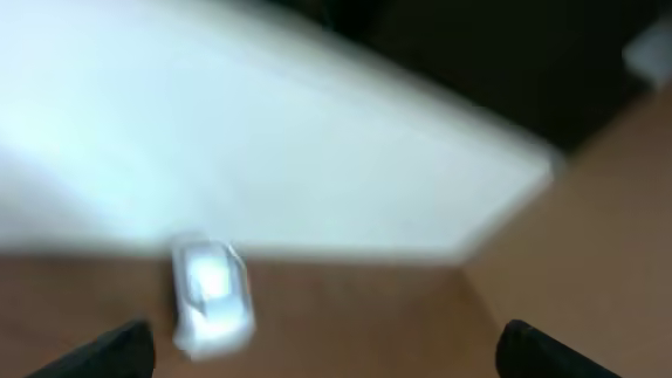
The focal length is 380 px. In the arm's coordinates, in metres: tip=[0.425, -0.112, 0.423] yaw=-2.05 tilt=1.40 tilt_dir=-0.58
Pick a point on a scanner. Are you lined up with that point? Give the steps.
Scanner: pixel (211, 295)
Spot straight below the gripper: below the picture
Gap right in the picture ≈ 0.042 m
Gap up in the picture ≈ 0.274 m
Picture right, in the arm's axes = (cos(yaw), sin(yaw)) = (cos(-2.05), sin(-2.05)) = (-0.461, -0.887)
Picture up, in the arm's axes = (-sin(yaw), cos(yaw)) = (0.887, -0.461)
Move = gap right · picture right + gap up · picture up = 0.042 · (-0.461, -0.887) + 0.274 · (0.887, -0.461) = (0.224, -0.164) m
New position = tip + move = (0.425, -0.112) + (0.224, -0.164) = (0.649, -0.276) m
Distance to move = √(0.224² + (-0.164)²) = 0.278 m
Lined up (within 0.02 m)? 0.278 ≥ 0.02, so no
